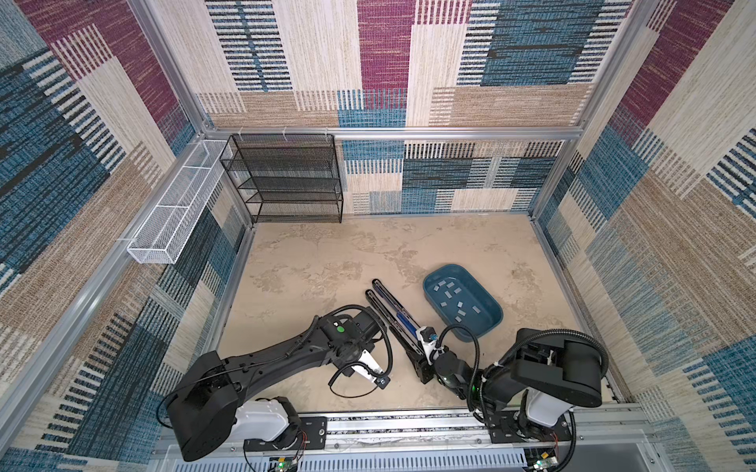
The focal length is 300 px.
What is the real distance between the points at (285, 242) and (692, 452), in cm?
126.3
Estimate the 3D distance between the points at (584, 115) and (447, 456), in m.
1.05
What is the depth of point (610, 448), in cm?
75.7
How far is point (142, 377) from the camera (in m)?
0.71
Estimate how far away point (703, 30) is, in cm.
60.5
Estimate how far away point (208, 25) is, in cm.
74.1
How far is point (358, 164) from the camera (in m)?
1.09
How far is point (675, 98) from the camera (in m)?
0.66
